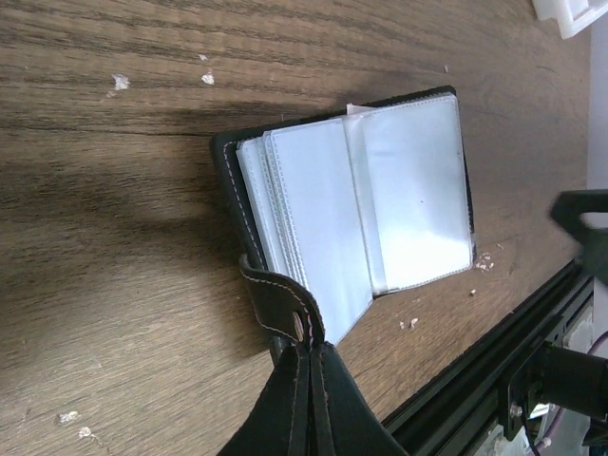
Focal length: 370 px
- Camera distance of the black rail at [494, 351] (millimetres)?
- 358 mm.
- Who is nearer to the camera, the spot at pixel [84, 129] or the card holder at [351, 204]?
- The closer one is the spot at pixel [84, 129].
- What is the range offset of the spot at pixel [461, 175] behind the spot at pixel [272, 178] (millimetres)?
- 61 mm behind.
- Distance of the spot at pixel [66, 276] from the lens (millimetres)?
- About 116 mm.
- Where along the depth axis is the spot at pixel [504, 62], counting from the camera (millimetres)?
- It's 336 mm away.
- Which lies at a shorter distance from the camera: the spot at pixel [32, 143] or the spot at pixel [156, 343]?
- The spot at pixel [32, 143], it seems.
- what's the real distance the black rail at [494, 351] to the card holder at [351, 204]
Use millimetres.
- Estimated: 272 mm.
